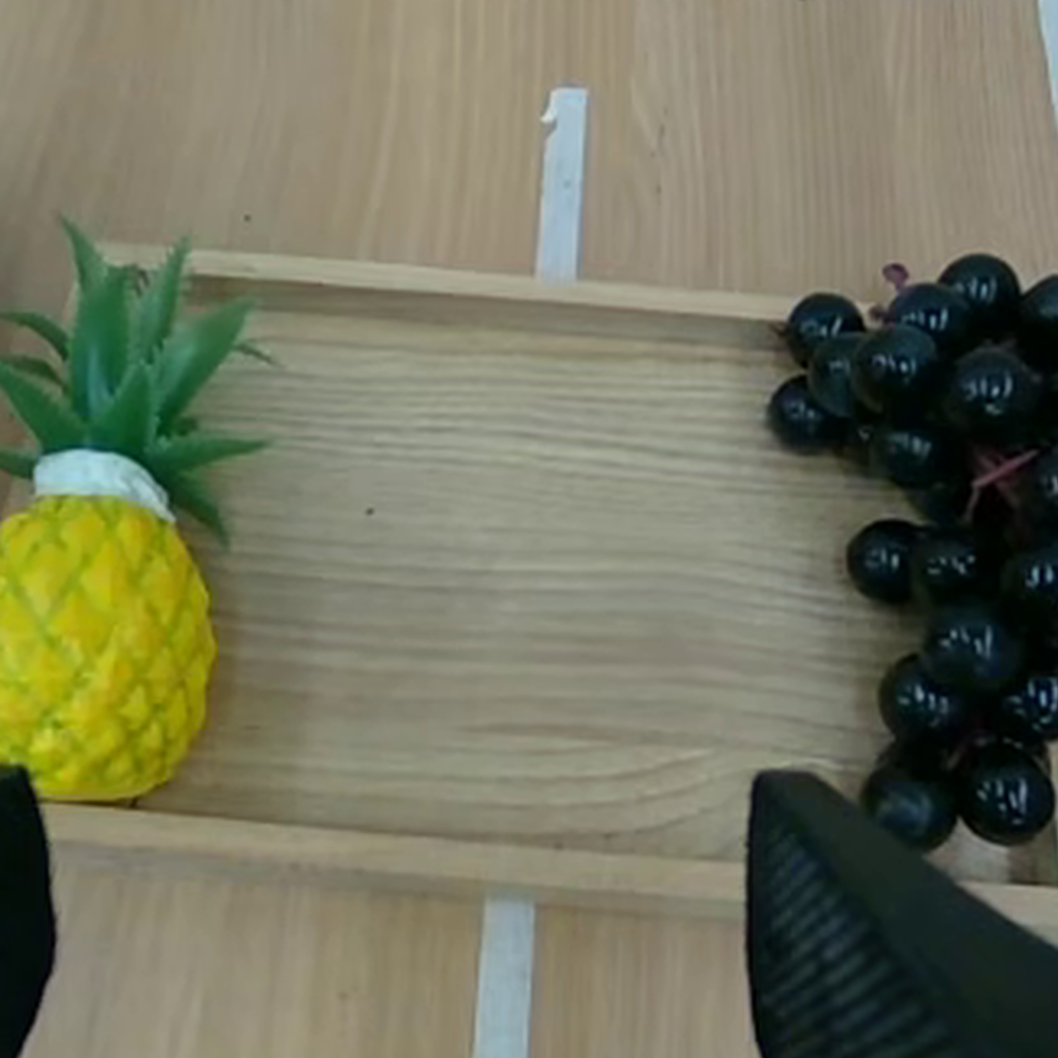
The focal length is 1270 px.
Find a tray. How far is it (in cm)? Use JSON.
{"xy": [535, 600], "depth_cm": 32.0}
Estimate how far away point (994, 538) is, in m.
0.29
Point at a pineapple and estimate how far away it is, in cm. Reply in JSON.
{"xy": [69, 649], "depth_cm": 25.2}
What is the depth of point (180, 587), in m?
0.27
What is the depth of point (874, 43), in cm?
41.9
